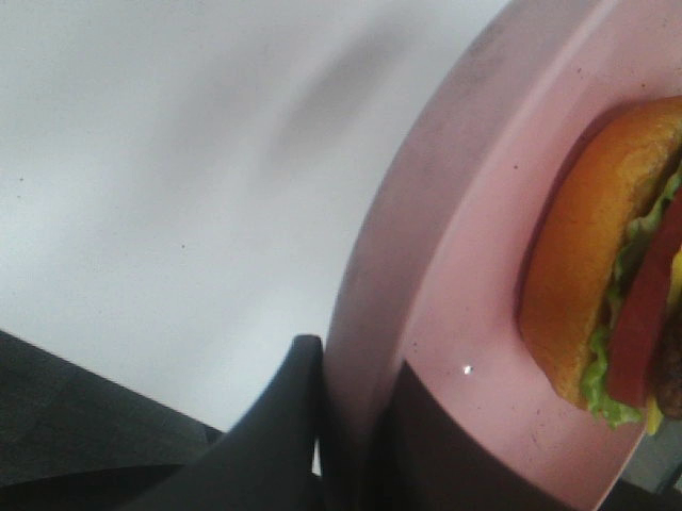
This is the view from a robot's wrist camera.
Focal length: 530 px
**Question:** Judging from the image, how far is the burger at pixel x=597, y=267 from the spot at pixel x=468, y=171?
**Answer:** 8.4 centimetres.

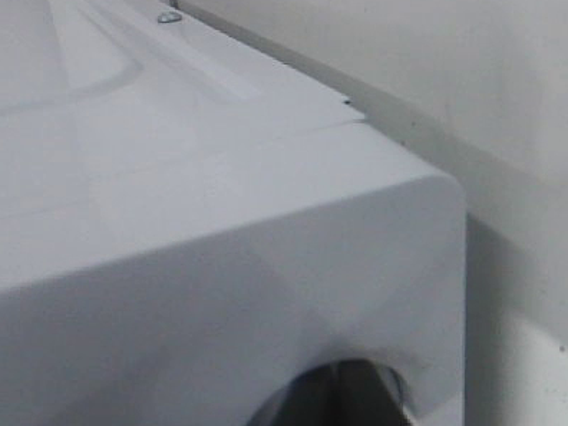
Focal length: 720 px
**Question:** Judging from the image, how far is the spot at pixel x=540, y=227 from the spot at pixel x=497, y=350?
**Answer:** 3.1 centimetres.

